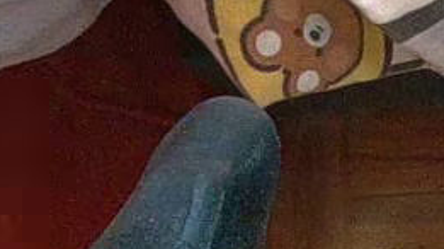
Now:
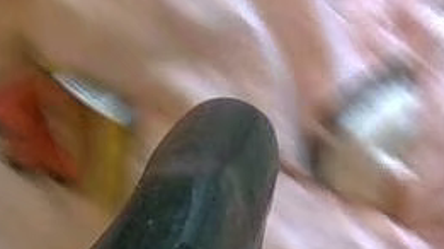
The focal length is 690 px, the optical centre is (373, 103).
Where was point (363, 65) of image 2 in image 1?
out of view
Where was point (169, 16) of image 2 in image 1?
out of view
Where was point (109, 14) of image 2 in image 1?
out of view
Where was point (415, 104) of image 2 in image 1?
out of view
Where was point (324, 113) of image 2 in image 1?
out of view
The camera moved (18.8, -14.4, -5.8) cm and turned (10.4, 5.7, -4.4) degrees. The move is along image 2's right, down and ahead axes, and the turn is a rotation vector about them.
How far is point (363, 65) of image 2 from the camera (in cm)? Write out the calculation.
In image 1: out of view, so can't triangulate
Depth ≈ 31.1 cm
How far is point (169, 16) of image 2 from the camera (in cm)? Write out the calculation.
In image 1: out of view, so can't triangulate
Depth ≈ 26.4 cm
